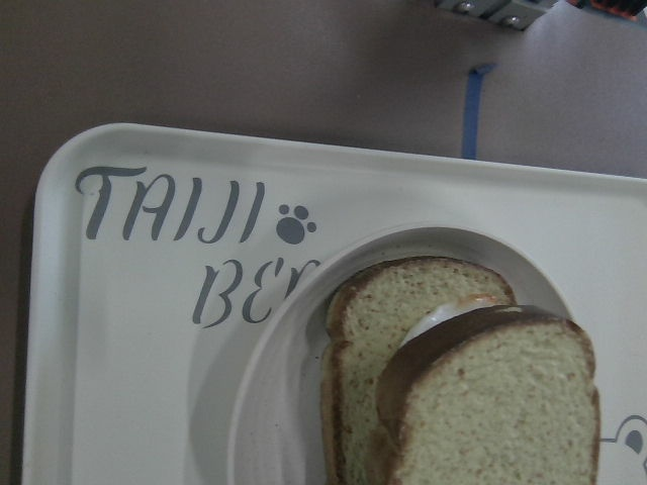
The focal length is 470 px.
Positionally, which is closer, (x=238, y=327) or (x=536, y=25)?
(x=238, y=327)

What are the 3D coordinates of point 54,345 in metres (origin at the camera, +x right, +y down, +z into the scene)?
(-0.113, 0.042, 0.196)

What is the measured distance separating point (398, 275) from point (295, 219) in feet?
0.188

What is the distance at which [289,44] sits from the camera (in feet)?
0.795

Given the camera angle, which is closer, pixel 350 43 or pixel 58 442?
pixel 58 442

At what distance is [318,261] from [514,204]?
0.122 meters

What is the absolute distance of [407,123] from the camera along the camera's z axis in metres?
0.260

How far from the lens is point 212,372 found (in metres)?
0.217

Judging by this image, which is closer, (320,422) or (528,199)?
(320,422)

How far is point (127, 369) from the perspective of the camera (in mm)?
206

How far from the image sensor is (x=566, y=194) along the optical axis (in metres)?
0.283

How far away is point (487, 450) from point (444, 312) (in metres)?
0.063

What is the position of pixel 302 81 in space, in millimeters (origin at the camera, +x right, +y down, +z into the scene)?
(-11, -85, 243)

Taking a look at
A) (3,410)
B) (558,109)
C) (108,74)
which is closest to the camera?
(3,410)

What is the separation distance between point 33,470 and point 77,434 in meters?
0.020

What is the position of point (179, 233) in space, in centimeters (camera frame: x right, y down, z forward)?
(-6.6, -0.5, 21.6)

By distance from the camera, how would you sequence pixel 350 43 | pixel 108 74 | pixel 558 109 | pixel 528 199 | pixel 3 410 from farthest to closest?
pixel 558 109, pixel 528 199, pixel 350 43, pixel 108 74, pixel 3 410

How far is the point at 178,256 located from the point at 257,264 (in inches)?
1.43

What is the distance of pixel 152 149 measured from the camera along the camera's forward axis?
0.695 ft

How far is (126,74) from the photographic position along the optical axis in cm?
21.7

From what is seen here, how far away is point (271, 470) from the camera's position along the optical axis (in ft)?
0.731

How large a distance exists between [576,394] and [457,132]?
0.488 ft

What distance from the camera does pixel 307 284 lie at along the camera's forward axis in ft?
0.750
